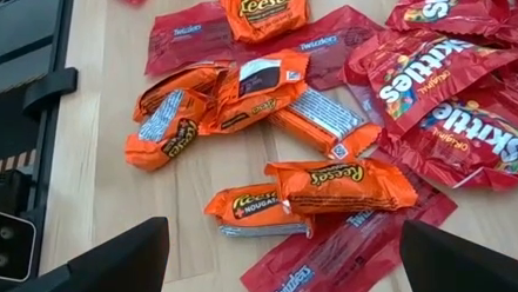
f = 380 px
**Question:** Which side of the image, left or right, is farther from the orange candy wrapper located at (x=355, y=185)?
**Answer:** left

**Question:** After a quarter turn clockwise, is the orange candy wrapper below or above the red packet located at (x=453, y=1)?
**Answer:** above

